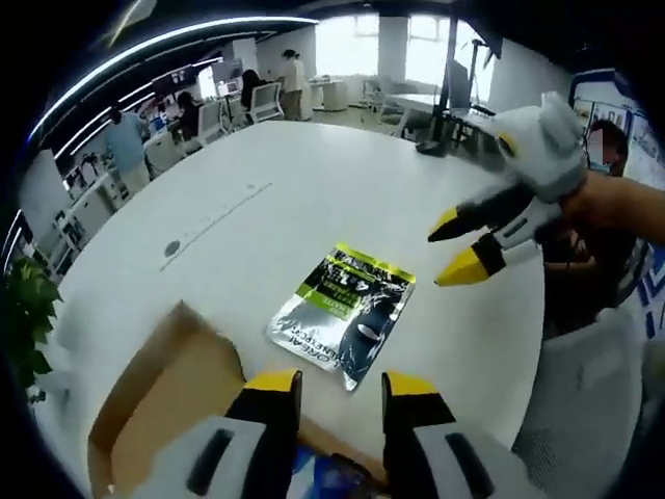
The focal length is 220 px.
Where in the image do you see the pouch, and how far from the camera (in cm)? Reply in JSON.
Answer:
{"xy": [343, 312], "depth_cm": 24.2}

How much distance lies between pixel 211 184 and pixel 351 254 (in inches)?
16.86

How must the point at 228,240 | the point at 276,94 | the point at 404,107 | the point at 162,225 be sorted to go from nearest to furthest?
1. the point at 228,240
2. the point at 162,225
3. the point at 404,107
4. the point at 276,94

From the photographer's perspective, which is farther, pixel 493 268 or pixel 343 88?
pixel 343 88

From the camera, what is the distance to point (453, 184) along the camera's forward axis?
0.43 m

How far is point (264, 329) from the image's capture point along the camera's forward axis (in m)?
0.23

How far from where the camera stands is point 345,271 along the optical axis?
27.9 cm

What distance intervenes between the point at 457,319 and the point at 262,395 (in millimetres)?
236

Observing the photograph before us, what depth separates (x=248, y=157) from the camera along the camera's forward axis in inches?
21.15

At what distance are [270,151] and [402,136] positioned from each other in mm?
1869

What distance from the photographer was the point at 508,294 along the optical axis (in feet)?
0.83

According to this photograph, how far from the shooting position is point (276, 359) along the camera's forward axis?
0.21 m

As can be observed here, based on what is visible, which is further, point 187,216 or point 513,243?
point 187,216

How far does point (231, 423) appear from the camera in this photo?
52mm

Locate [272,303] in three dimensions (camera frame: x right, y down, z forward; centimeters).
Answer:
(-8.5, 3.9, 25.3)

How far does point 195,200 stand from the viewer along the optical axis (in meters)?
0.41

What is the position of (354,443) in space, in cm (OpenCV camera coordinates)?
(1.1, 16.2, 15.8)

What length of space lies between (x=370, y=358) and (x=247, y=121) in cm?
293.3
